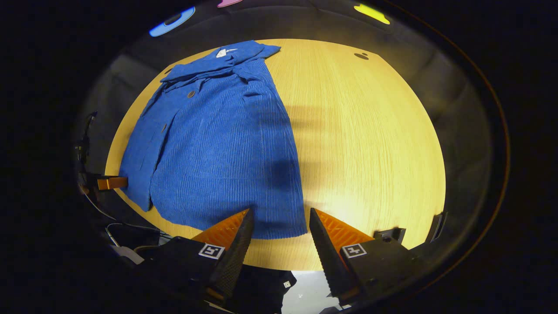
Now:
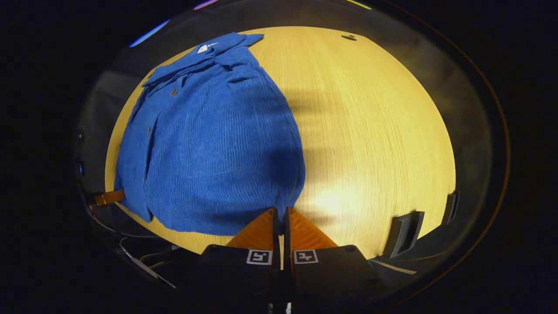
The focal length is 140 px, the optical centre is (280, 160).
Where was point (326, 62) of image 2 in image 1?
[334, 81]
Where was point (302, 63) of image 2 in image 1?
[311, 81]
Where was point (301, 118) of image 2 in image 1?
[303, 134]
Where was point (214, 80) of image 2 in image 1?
[231, 91]
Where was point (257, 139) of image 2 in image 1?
[261, 150]
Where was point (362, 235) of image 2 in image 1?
hidden
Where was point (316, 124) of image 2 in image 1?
[314, 141]
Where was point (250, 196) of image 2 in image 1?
[247, 199]
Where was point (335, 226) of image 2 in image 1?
hidden
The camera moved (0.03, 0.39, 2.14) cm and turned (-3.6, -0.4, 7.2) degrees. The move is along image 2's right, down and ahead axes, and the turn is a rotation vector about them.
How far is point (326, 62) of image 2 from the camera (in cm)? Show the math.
Match in image 1: (334, 81)
Lens distortion: too large to triangulate
Depth by eye ~ 19.6 cm
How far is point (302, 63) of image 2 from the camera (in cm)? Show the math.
Match in image 1: (311, 81)
Lens distortion: too large to triangulate
Depth by eye ~ 19.9 cm
